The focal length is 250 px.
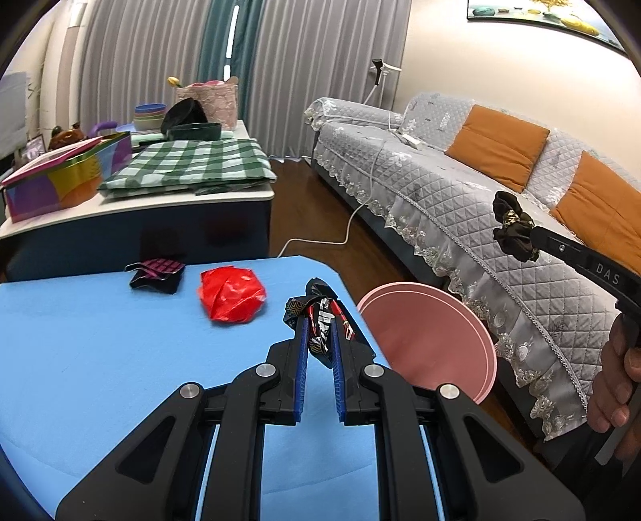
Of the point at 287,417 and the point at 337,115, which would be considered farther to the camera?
the point at 337,115

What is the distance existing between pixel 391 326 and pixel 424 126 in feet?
5.16

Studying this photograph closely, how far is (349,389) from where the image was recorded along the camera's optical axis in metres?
0.07

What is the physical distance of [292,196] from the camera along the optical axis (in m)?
1.38

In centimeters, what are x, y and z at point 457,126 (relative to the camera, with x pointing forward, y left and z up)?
(119.6, -85.4, 84.5)

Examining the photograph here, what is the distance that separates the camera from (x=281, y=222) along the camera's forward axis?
1.10m

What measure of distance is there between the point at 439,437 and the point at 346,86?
95.05 inches

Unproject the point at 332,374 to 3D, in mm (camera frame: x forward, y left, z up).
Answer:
(231, -12, -114)

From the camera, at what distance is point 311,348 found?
112mm

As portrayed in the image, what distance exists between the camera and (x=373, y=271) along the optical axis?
900 mm

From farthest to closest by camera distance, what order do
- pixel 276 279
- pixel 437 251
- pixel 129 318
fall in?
1. pixel 437 251
2. pixel 276 279
3. pixel 129 318

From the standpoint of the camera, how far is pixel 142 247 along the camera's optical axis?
27.8cm

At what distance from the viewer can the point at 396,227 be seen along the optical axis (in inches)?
33.92

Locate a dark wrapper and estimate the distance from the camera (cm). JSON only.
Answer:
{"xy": [317, 311], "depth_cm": 12.1}

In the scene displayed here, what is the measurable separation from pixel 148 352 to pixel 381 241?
3.355 ft

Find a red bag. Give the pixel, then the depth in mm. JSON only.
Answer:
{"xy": [231, 295], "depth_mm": 263}

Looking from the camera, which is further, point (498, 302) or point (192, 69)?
point (192, 69)

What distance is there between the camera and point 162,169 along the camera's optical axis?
31.6 centimetres

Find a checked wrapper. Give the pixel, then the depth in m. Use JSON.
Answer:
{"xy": [156, 275], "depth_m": 0.254}

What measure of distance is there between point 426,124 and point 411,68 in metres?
0.81
